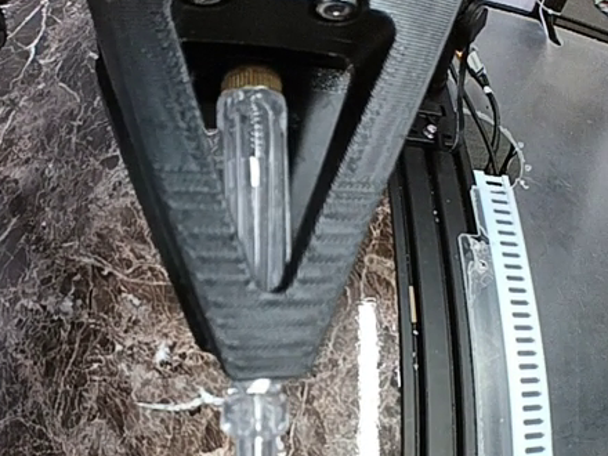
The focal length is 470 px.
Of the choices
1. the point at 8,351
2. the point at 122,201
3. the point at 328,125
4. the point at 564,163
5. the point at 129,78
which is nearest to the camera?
the point at 129,78

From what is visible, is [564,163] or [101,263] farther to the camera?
[564,163]

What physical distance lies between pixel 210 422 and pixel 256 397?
235 millimetres

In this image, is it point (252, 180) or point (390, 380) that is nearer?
point (252, 180)

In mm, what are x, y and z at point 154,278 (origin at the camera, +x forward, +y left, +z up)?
(334, 110, -37)

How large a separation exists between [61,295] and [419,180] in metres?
0.31

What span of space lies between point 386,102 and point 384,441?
0.916 ft

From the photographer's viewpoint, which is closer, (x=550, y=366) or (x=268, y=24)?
(x=268, y=24)

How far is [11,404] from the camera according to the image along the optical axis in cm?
26.7

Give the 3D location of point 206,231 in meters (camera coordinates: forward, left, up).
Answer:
(0.070, 0.015, -0.001)

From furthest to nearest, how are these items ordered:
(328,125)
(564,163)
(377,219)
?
(564,163) > (377,219) > (328,125)

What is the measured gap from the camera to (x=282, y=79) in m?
0.09

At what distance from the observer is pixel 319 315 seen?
0.08m

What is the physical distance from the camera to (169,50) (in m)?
0.06

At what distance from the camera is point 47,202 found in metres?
0.35

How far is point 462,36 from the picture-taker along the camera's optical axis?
384 mm

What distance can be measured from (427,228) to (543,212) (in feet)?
0.43

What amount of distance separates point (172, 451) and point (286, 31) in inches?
10.93

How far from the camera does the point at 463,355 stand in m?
0.34

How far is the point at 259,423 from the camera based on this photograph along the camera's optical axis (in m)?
0.08

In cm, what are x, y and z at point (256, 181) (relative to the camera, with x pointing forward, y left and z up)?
(7.9, 0.8, 0.8)

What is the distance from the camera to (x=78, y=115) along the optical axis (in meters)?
0.40

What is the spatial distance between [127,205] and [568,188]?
0.42 m
